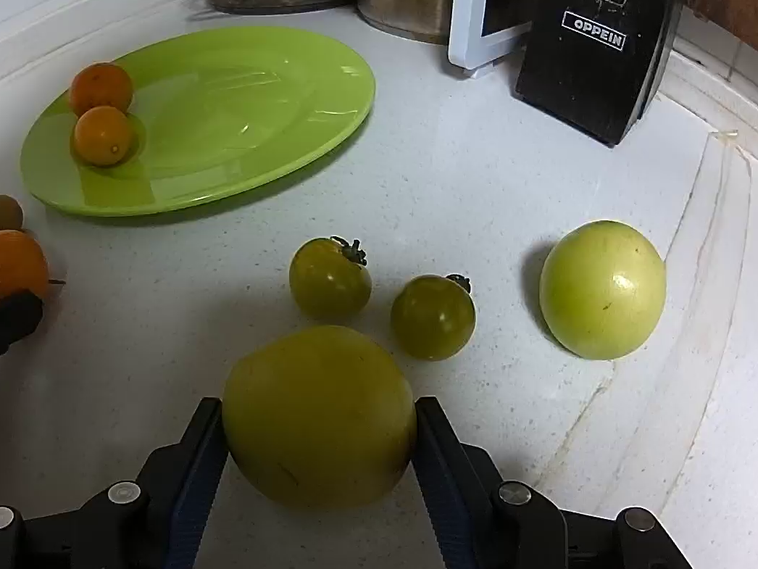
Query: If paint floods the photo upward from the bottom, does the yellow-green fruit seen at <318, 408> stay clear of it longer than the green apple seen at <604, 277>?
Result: no
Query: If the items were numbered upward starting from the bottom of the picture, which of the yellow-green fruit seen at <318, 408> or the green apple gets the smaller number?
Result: the yellow-green fruit
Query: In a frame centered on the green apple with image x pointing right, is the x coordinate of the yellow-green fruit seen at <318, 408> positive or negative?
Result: negative
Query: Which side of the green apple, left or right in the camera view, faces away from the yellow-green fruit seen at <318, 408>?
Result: right
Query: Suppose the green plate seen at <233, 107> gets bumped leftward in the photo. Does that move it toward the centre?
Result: no
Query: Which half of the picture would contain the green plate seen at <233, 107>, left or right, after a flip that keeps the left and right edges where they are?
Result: left
